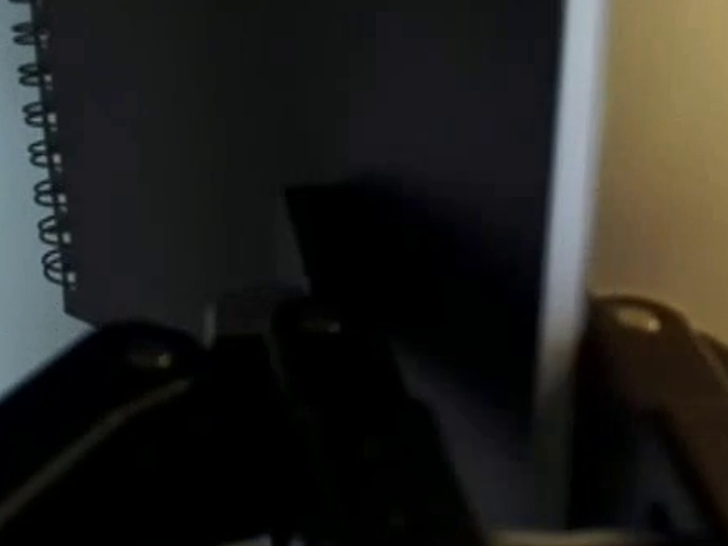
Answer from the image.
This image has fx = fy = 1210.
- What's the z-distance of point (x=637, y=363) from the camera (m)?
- Roughly 0.129 metres.
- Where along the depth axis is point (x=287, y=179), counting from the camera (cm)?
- Roughly 17.2 centimetres.
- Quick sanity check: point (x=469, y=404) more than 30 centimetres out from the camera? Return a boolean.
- False
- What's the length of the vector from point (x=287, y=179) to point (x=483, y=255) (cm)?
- Roughly 4.2 centimetres.
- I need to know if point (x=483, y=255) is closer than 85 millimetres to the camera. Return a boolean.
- False
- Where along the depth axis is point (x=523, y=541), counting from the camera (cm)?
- Roughly 10.2 centimetres.
